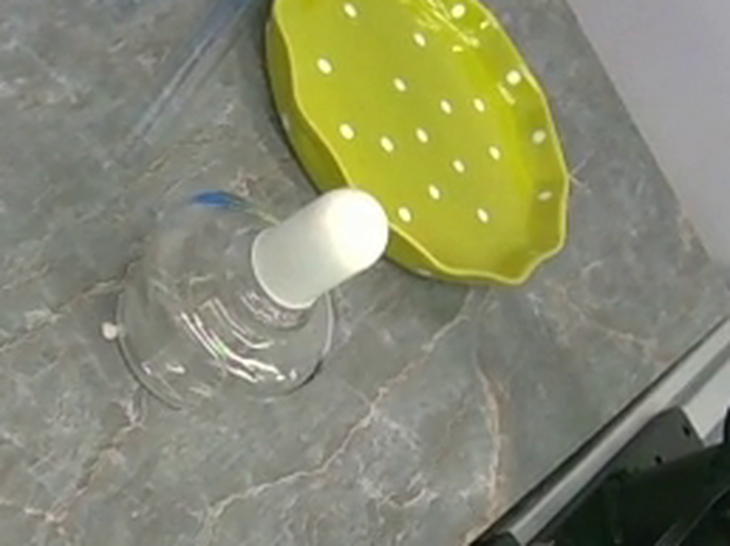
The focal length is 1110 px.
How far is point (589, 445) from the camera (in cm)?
57.1
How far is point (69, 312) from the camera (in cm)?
40.1
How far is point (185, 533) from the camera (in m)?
0.400
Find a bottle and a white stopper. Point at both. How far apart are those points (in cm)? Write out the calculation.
Bottle: at (227, 289), depth ≈ 37.3 cm
White stopper: at (335, 239), depth ≈ 34.3 cm
Offset in the image plane ≈ 3.5 cm
Depth offset = 37.3 - 34.3 = 3.0 cm
Distance = √(offset in the image plane² + depth offset²) = √(3.5² + 3.0²) = 4.6 cm
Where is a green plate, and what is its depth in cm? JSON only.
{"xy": [411, 100], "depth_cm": 55.5}
